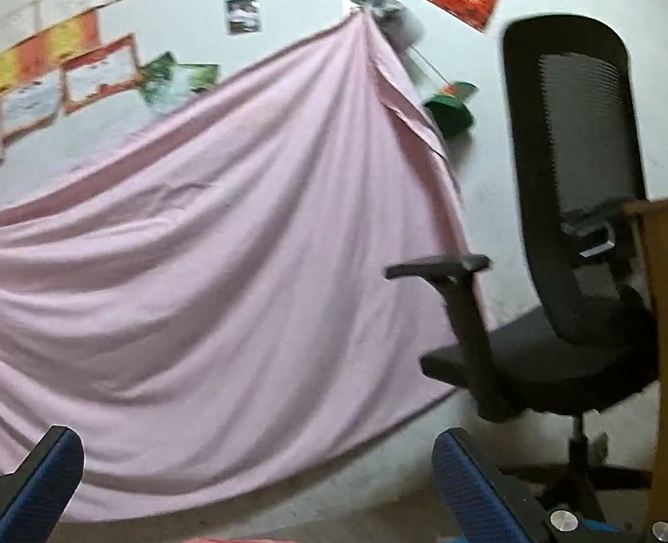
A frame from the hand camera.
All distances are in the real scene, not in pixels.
The spot at <207, 144> and the spot at <56, 147> are 48.8cm apart.
The direct distance between the spot at <108, 500> and the spot at <191, 232> works out to 79.6cm.
The spot at <452, 124> lies at a distance from the spot at <76, 186> of about 105.7cm.
The estimated depth of the spot at <191, 232> from the camera is 101.2cm.
